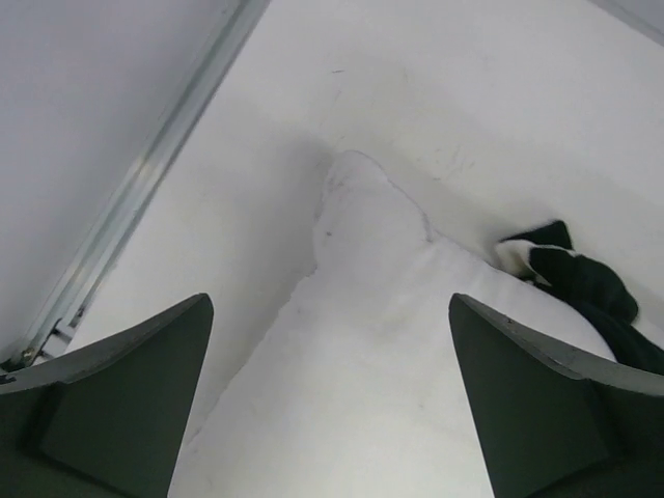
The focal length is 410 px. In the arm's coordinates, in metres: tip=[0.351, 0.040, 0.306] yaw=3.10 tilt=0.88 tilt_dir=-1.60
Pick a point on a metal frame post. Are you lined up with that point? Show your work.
Metal frame post: at (155, 176)
Spot straight below the gripper: (332, 267)
Error right in the picture: about -0.205 m
Error up in the picture: about 0.105 m
Picture right, in the arm's axes = (cos(yaw), sin(yaw)) = (cos(3.10), sin(3.10)) = (-0.999, 0.042)
Picture up, in the arm's axes = (-sin(yaw), cos(yaw)) = (-0.042, -0.999)
Move = error right * picture right + error up * picture up = -0.205 * (-0.999, 0.042) + 0.105 * (-0.042, -0.999) = (0.200, -0.114) m
New position = tip + move = (0.351, 0.040) + (0.200, -0.114) = (0.551, -0.074) m
Length of the move = sqrt(0.200^2 + (-0.114)^2) = 0.230 m
Lined up (within 0.02 m)? 0.230 >= 0.02, so no
